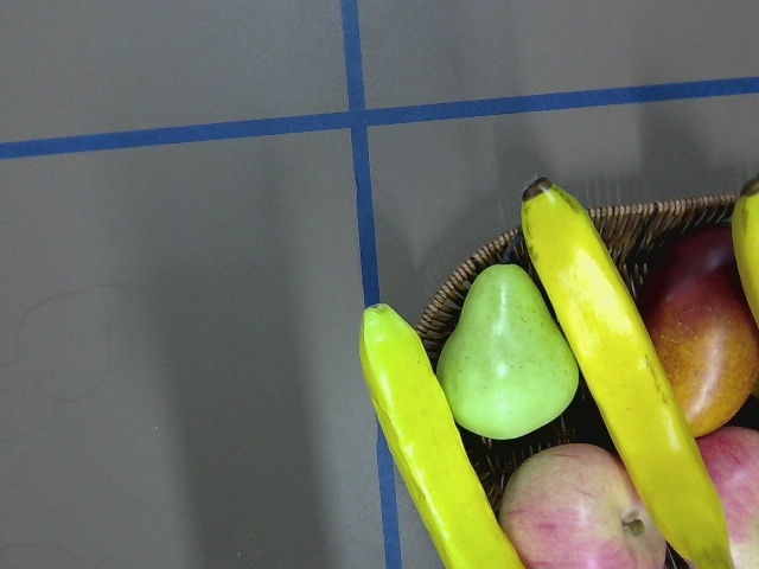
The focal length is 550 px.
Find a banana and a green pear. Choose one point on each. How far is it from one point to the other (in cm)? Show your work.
Banana: pixel (588, 295), depth: about 27.0 cm
Green pear: pixel (506, 366), depth: about 27.3 cm
Offset in the image plane: about 5.3 cm
Depth offset = 27.3 - 27.0 = 0.3 cm
Distance = sqrt(offset in the image plane^2 + depth offset^2) = sqrt(5.3^2 + 0.3^2) = 5.3 cm
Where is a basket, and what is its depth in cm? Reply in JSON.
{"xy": [636, 231], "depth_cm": 31.2}
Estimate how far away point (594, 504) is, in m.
0.270
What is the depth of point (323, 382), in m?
0.349
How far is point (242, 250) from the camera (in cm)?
34.5
